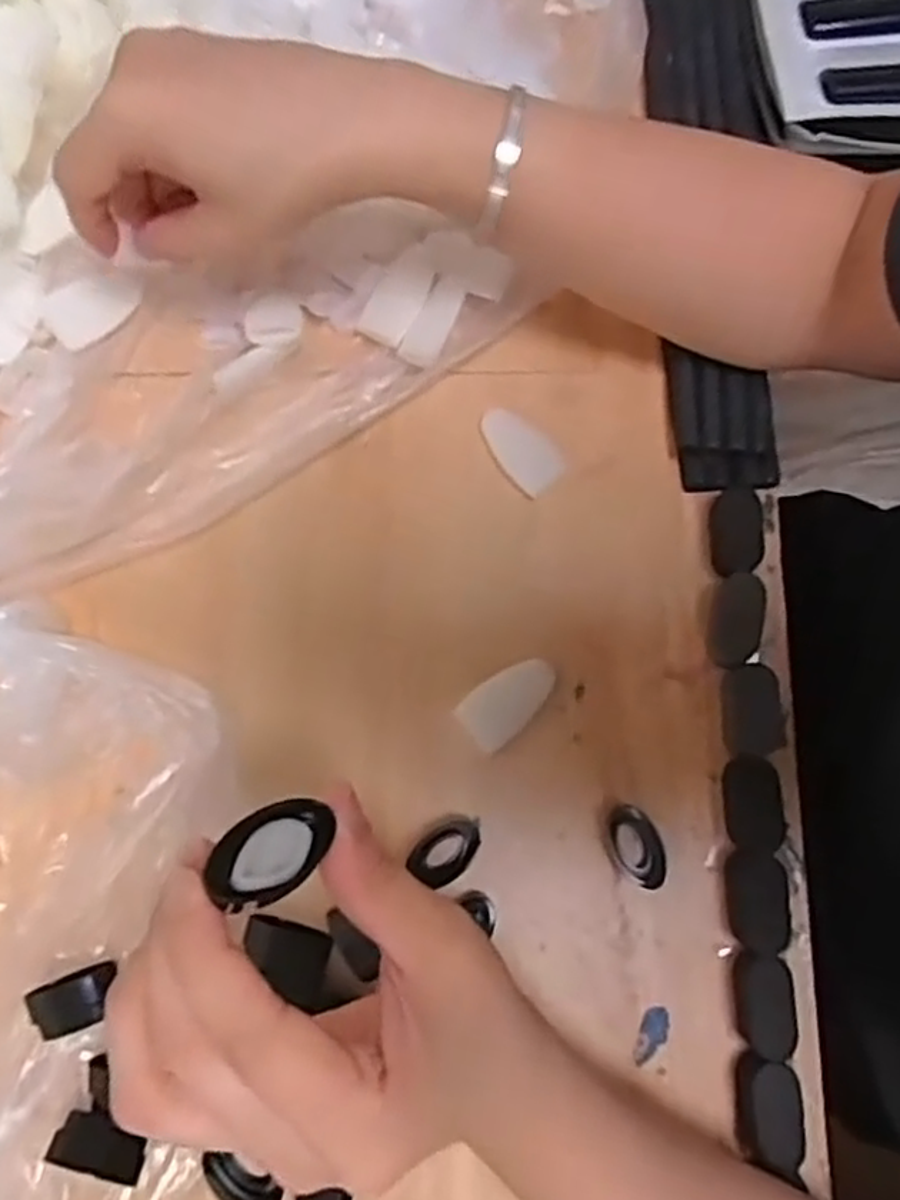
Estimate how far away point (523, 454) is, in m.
0.38
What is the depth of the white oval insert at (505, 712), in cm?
36.9
